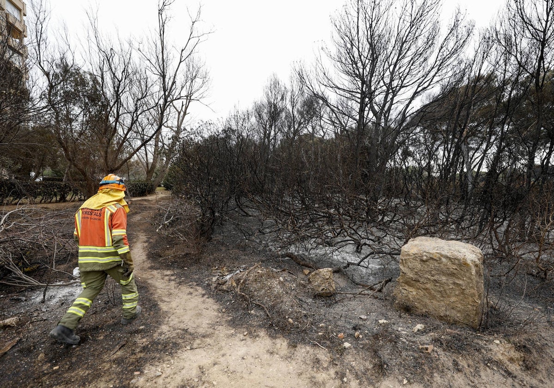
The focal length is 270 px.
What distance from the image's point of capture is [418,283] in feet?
11.1

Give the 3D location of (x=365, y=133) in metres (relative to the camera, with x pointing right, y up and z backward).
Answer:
(3.24, 2.20, -9.86)

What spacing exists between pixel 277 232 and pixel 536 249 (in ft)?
19.1

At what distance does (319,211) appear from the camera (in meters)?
6.59

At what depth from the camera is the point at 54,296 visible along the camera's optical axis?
3.80m

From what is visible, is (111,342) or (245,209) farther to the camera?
(245,209)

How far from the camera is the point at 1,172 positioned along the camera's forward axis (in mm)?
6590

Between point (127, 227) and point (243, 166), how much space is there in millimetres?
3926

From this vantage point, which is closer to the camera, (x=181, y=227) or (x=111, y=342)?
(x=111, y=342)

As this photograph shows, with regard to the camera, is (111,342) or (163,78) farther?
(163,78)

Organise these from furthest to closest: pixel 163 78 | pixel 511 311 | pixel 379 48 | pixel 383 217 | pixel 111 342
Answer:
pixel 163 78
pixel 379 48
pixel 383 217
pixel 511 311
pixel 111 342

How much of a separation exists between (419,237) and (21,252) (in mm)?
6020

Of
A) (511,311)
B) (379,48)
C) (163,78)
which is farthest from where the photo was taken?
(163,78)

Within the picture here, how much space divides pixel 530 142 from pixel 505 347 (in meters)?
5.77

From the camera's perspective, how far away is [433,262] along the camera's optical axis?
327 centimetres

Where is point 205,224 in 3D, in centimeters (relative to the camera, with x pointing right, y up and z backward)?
(-187, -79, -709)

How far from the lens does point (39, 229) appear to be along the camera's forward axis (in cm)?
450

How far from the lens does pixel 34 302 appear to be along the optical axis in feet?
11.9

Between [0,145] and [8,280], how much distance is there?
3.52m

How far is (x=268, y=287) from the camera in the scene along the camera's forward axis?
3.98 meters

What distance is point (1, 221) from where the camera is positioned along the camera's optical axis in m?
4.09

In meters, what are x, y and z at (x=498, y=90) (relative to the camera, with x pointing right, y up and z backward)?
(5.39, 2.51, -6.58)

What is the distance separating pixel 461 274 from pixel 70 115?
11187 mm
